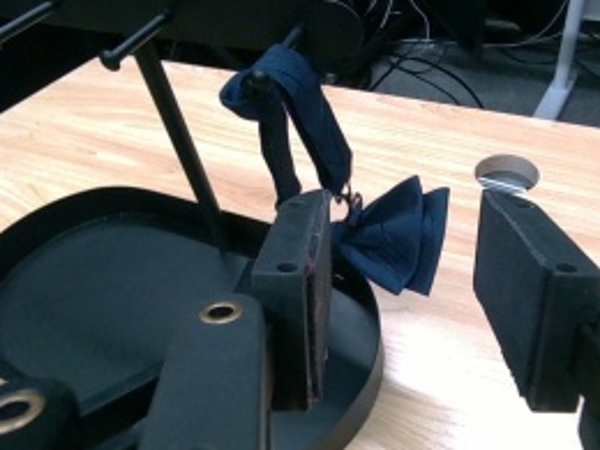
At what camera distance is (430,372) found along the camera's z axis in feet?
0.907

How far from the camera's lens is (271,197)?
0.413m

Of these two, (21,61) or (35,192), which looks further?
(21,61)

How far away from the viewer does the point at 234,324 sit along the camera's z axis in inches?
2.66

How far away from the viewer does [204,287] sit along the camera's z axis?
354 millimetres

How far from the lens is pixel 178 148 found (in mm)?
305

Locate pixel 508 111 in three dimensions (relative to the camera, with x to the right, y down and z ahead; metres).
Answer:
(0.650, -0.352, 1.485)

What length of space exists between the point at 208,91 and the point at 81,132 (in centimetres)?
13.5

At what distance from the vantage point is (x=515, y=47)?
1.749 meters

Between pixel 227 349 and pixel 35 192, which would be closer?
pixel 227 349

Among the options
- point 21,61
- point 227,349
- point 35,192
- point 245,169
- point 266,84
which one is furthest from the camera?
point 21,61

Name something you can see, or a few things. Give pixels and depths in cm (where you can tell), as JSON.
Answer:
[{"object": "black T-shaped rack", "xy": [139, 8], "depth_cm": 23.5}, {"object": "black oval tray", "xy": [49, 285], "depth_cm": 38.6}, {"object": "dark blue bow tie", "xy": [395, 234]}]

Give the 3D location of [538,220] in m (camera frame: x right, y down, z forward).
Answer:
(0.042, -0.001, 0.083)

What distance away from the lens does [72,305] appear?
36.7 cm

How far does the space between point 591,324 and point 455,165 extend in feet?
1.135

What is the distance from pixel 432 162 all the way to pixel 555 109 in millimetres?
1222

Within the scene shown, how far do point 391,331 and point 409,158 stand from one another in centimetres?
17.1

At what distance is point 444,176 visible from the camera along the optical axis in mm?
392
